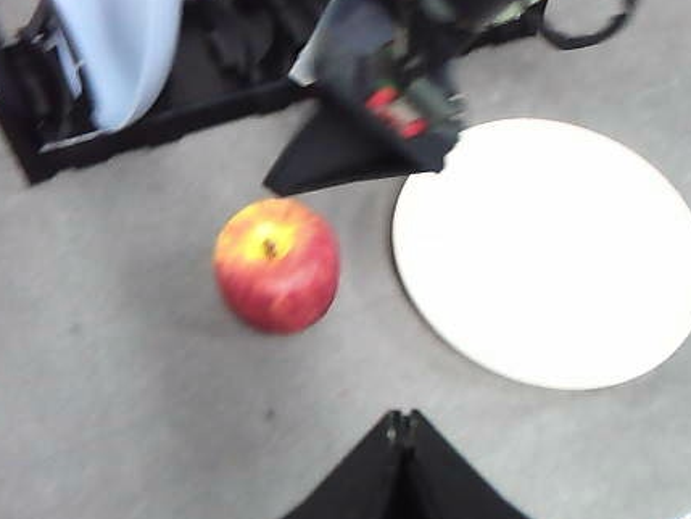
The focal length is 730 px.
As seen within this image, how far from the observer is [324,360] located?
447 mm

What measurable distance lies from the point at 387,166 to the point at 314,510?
0.275 metres

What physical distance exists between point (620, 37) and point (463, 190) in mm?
226

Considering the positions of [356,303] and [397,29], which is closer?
[397,29]

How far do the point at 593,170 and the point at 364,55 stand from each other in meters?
0.264

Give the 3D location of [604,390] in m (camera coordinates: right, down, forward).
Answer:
(0.162, 0.082, 0.444)

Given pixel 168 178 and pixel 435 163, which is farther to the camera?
pixel 168 178

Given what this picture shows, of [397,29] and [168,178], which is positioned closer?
[397,29]

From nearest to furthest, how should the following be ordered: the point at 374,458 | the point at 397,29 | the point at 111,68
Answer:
the point at 374,458 → the point at 397,29 → the point at 111,68

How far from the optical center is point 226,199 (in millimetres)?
503

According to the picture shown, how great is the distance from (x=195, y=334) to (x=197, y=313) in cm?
1.4

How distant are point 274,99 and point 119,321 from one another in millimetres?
194

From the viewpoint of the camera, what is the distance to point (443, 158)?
349mm

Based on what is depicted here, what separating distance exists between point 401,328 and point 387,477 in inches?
14.16

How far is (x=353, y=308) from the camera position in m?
0.464

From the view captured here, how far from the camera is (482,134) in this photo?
1.767ft

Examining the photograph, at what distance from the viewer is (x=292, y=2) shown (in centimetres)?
56.0

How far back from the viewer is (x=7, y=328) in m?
0.446

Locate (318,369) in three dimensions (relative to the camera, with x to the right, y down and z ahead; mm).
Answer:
(-17, 67, 444)

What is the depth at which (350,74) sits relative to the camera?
33.2cm

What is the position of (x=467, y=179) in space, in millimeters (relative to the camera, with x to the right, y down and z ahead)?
(87, -57, 518)

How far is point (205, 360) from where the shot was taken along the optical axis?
44.2cm

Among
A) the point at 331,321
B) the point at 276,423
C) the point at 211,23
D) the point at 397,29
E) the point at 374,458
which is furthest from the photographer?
the point at 211,23
